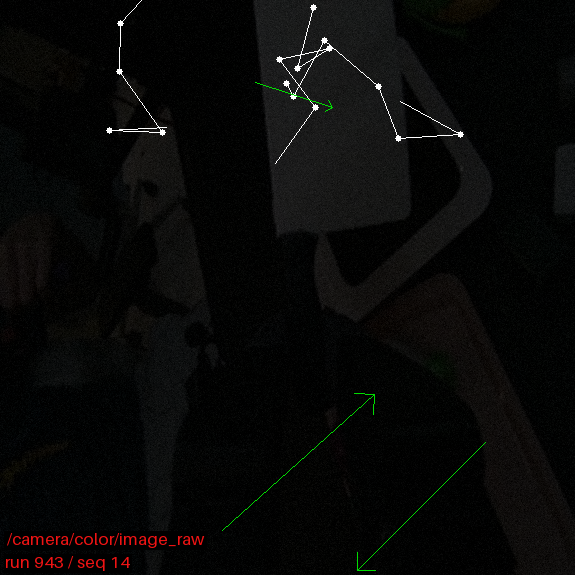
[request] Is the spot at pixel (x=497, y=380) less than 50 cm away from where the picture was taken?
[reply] yes
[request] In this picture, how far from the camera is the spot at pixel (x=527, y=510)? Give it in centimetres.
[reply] 23.1 cm
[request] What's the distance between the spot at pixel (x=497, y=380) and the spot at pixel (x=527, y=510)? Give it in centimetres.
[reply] 6.4 cm
